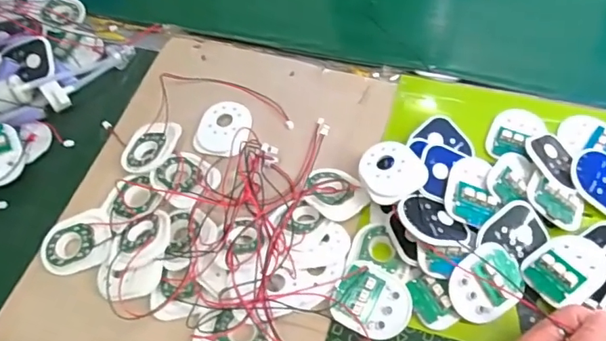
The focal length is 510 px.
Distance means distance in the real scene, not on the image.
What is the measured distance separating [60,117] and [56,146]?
0.098 feet

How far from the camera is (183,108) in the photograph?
1.604 feet

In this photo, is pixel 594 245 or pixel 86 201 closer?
pixel 594 245

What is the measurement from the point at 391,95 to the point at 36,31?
1.213 feet

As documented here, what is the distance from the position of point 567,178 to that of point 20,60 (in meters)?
0.521

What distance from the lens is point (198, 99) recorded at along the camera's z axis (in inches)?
19.46

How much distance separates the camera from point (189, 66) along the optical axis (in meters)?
0.524

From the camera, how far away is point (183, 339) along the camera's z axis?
0.391 m

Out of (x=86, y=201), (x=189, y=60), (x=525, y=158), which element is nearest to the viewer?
(x=525, y=158)

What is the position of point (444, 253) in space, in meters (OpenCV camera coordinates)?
(0.108, 0.063, 0.379)

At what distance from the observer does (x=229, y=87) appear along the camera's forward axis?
502 millimetres

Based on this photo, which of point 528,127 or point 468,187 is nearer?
point 468,187

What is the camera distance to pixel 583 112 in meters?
0.447

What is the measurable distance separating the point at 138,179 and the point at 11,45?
0.204 meters

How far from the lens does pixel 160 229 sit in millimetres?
414

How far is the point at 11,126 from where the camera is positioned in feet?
1.622

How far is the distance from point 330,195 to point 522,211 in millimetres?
152

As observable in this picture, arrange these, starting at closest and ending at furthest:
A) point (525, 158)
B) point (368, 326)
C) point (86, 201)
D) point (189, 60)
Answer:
point (368, 326) → point (525, 158) → point (86, 201) → point (189, 60)

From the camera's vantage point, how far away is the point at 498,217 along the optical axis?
382mm

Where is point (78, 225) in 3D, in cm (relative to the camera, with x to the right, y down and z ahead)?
(-18.6, 4.6, 44.3)

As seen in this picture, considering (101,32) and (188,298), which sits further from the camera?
(101,32)

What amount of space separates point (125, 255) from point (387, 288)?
20.3cm

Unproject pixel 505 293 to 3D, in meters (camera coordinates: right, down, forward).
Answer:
(0.150, 0.091, 0.367)
